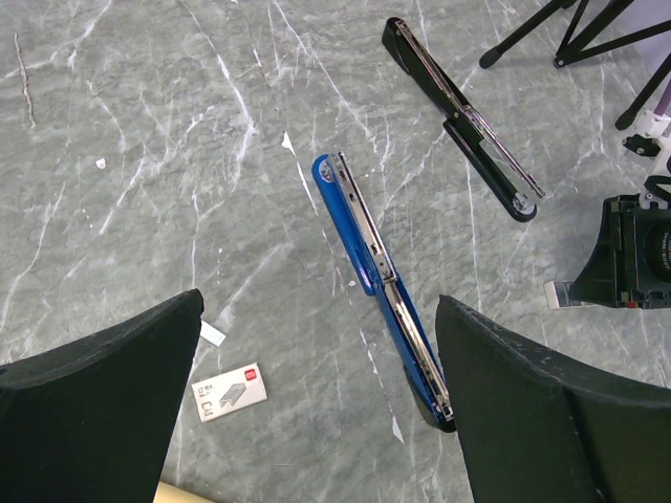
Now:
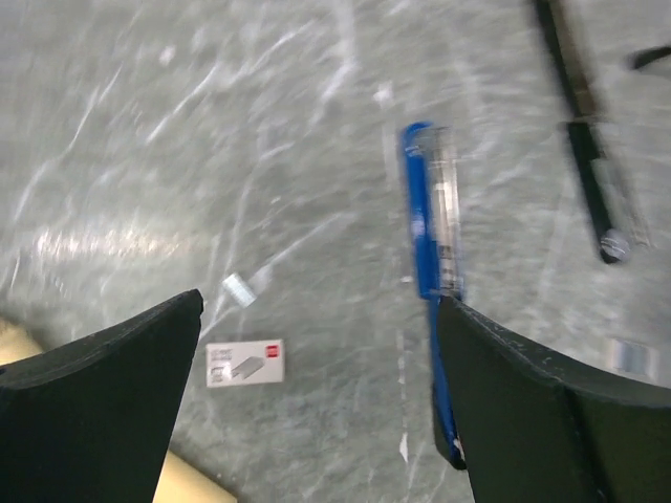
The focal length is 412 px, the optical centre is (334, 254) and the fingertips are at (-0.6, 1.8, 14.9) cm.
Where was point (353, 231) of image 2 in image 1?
[294, 256]
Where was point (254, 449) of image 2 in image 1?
[260, 469]
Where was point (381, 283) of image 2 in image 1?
[332, 292]
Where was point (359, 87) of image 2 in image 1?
[265, 142]
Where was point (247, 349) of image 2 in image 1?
[229, 379]
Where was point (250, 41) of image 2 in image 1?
[166, 133]
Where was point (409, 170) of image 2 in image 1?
[326, 194]
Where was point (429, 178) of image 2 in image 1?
[344, 195]
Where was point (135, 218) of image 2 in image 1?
[105, 298]
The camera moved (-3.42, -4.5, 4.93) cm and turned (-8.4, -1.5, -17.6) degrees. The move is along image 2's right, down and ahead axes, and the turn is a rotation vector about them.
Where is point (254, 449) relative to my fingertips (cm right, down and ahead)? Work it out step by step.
In image 1: (260, 469)
Lens distortion: small
With the camera's turn undone = (260, 469) rotated by (8.4, 1.5, 17.6) degrees = (226, 369)
Shift in y = 369 - 449 = -80 px
Pixels from centre = 369 - 254 = 115 px
Depth = (focal length · move down - pixels from centre · move ahead) / shift = (412 · (-4.5) - 115 · 4.93) / (-80) = (-1854 - 566.95) / (-80) = -2420.95 / (-80) = 30.3 cm
Right of the camera = (x - centre x) · depth / focal length = (254 - 334) · 30.3 / 412 = -5.9 cm
Down from the camera = (y - centre y) · depth / focal length = (449 - 254) · 30.3 / 412 = 14.3 cm
From the fingertips = (right, down, depth) - fingertips = (-5.9, 14.3, 30.3) - (-0.6, 1.8, 14.9) = (-5.3, 12.5, 15.4) cm
Between the fingers? no
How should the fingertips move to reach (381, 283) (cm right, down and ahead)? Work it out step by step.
In image 1: (332, 292)
Lens distortion: small
With the camera's turn undone = (332, 292) rotated by (8.4, 1.5, 17.6) degrees = (340, 232)
Shift in y = 232 - 283 = -51 px
Pixels from centre = 232 - 254 = -22 px
Depth = (focal length · move down - pixels from centre · move ahead) / shift = (412 · (-4.5) - (-22) · 4.93) / (-51) = (-1854 - (-108.46)) / (-51) = -1745.54 / (-51) = 34.2 cm
Right of the camera = (x - centre x) · depth / focal length = (381 - 334) · 34.2 / 412 = 3.9 cm
Down from the camera = (y - centre y) · depth / focal length = (283 - 254) · 34.2 / 412 = 2.4 cm
From the fingertips = (right, down, depth) - fingertips = (3.9, 2.4, 34.2) - (-0.6, 1.8, 14.9) = (4.5, 0.6, 19.3) cm
Between the fingers? no
